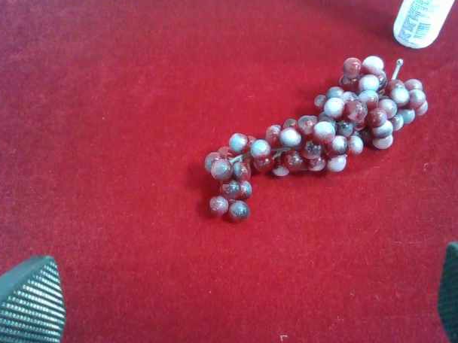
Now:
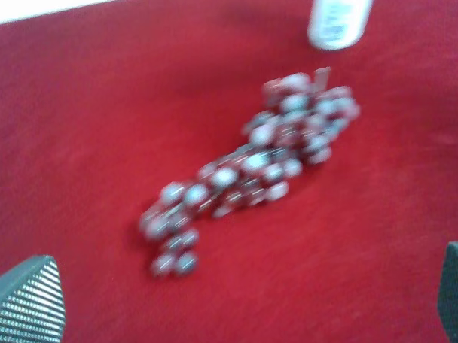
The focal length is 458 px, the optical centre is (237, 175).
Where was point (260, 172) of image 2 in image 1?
[325, 140]
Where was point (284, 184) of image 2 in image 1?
[345, 159]
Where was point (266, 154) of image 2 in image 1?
[333, 125]
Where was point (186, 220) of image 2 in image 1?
[246, 171]
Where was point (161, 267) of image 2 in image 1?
[215, 207]
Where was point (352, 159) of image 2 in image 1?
[416, 151]
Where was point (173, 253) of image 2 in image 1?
[229, 198]
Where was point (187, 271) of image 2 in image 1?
[239, 217]
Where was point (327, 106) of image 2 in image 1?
[401, 94]
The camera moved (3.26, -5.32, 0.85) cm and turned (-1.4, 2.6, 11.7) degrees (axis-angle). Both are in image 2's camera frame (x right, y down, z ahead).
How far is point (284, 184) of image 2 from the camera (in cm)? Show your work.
Match in image 1: (345, 159)
Lens distortion: small
Corrected for the turn = (345, 159) rotated by (1.4, -2.6, -11.7) degrees = (317, 129)
Shift in y = 129 - 184 = -55 px
Pixels from centre = 129 - 175 = -46 px
Depth = (focal length · move down - pixels from centre · move ahead) / shift = (458 · (-5.32) - (-46) · 0.85) / (-55) = (-2436.56 - (-39.1)) / (-55) = -2397.46 / (-55) = 43.6 cm
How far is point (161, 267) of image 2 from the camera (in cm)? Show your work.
Match in image 1: (215, 207)
Lens distortion: small
Corrected for the turn = (215, 207) rotated by (1.4, -2.6, -11.7) degrees = (200, 202)
Shift in y = 202 - 267 = -65 px
Pixels from centre = 202 - 175 = 27 px
Depth = (focal length · move down - pixels from centre · move ahead) / shift = (458 · (-5.32) - 27 · 0.85) / (-65) = (-2436.56 - 22.95) / (-65) = -2459.51 / (-65) = 37.8 cm
